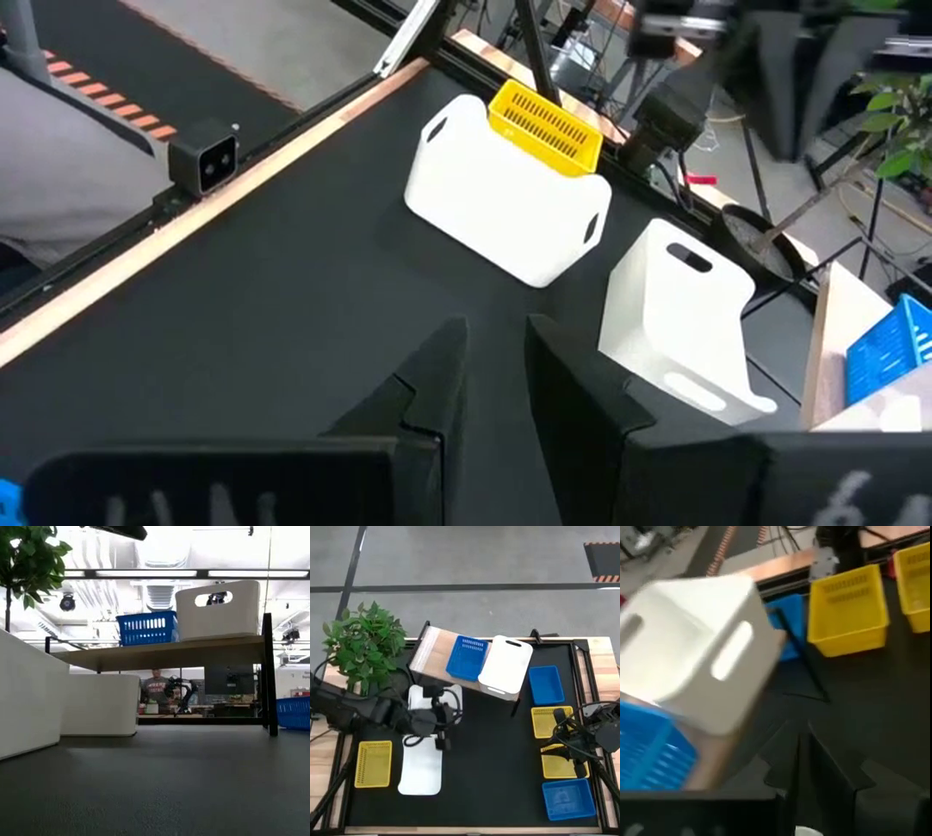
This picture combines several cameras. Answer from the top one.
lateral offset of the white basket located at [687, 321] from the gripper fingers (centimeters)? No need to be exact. 20cm to the right
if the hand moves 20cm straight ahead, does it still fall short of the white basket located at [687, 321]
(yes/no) yes
